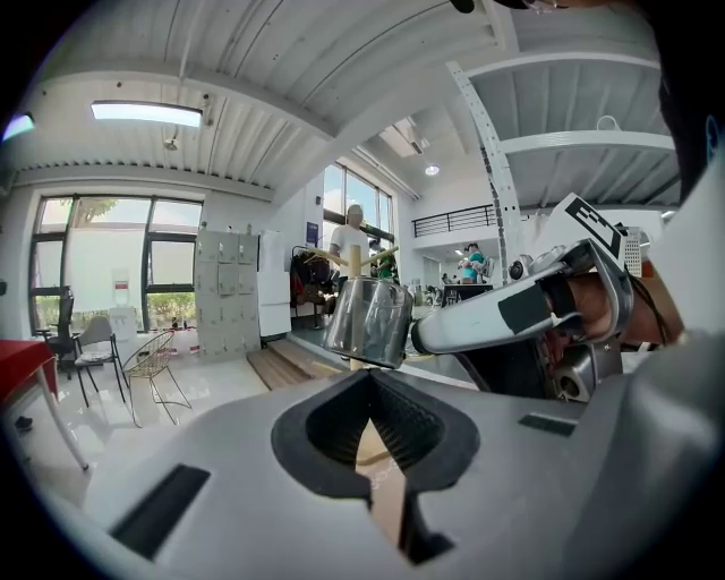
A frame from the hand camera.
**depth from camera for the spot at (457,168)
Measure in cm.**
546.9 cm

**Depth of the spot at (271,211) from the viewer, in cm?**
294.3 cm

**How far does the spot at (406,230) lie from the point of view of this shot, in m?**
6.822 m

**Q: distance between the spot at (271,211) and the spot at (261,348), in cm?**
252.5 cm

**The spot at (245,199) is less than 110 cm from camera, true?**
No

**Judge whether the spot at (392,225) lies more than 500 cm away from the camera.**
Yes

